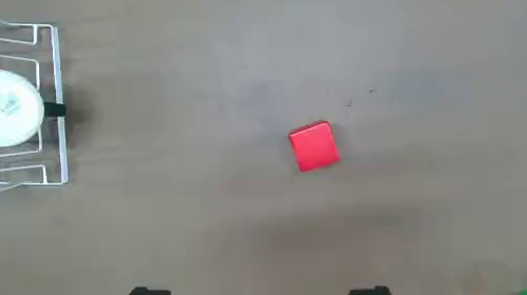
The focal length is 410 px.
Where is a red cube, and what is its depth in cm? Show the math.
Pixel: (312, 141)
Edge pixels: (307, 125), (321, 167)
Size in the image = √((321 - 307)² + (167 - 125)²) = 44 px
Actual size ≈ 5.4 cm
Distance from the camera = focal length · actual size / size in the image = 410 · 5.4 / 44 = 50.3 cm
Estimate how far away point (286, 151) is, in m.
0.589
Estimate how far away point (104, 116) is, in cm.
58.9
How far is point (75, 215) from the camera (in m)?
0.613
